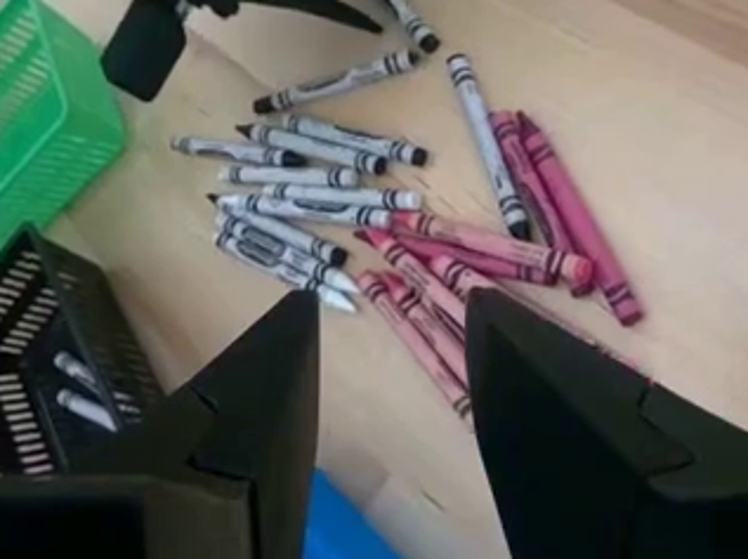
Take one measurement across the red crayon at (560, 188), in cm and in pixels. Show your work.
Real size ≈ 9.1 cm
Endpoints: (519, 113), (635, 321)
Size in the image = sqrt((635 - 519)^2 + (321 - 113)^2) = 238 px
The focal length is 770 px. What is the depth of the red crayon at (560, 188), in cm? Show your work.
Depth = focal length * real size / size in the image = 770 * 9.1 / 238 = 29.4 cm
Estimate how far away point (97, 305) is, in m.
0.393
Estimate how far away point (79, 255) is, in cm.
41.4
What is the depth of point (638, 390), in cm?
7.3
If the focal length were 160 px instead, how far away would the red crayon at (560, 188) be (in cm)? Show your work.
Depth = focal length * real size / size in the image = 160 * 9.1 / 238 = 6.1 cm
